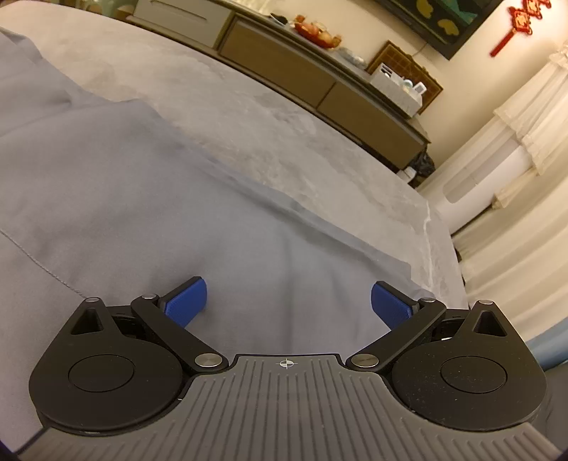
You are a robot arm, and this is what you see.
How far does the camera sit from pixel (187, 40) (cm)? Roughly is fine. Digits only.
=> 108
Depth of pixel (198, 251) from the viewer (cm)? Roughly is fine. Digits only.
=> 17
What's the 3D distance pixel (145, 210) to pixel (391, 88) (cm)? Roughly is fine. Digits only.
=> 128
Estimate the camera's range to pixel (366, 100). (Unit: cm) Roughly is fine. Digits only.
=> 116
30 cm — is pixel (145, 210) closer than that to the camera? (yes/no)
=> Yes.
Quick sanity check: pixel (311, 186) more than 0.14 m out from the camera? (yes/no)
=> Yes.
